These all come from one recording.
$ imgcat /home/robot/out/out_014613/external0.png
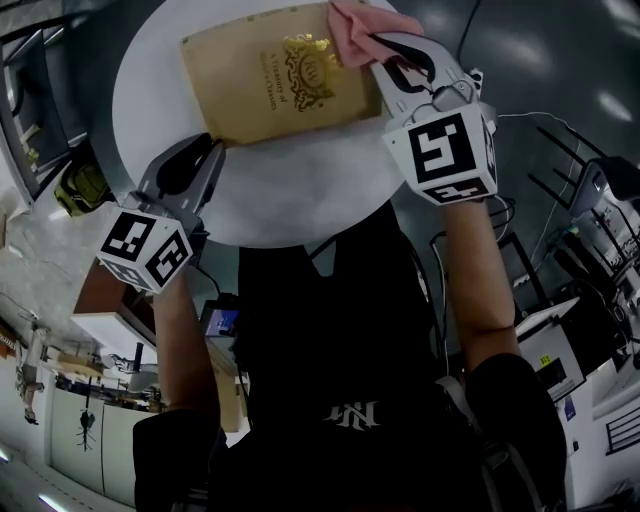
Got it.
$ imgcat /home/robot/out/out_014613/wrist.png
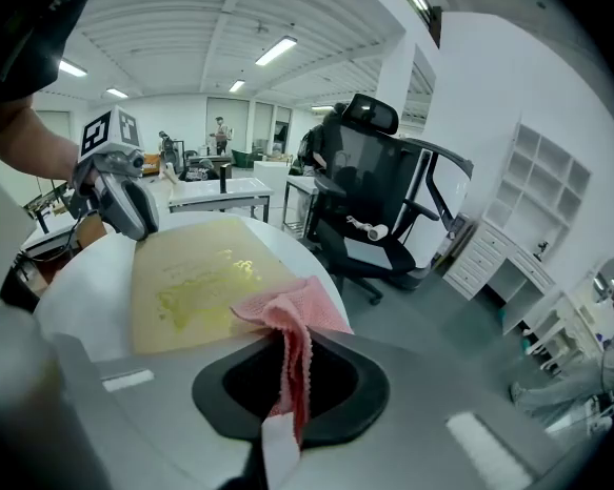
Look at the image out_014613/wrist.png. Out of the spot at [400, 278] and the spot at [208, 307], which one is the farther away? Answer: the spot at [400, 278]
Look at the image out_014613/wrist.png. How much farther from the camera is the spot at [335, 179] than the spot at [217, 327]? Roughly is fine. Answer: 81 centimetres
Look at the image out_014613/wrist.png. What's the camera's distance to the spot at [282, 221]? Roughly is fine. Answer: 194 centimetres
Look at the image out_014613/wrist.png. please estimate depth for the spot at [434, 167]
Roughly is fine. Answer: 83 centimetres
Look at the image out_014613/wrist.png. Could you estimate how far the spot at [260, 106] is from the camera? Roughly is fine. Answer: 411 centimetres
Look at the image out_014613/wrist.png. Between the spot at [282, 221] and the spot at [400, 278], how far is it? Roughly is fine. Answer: 142 centimetres
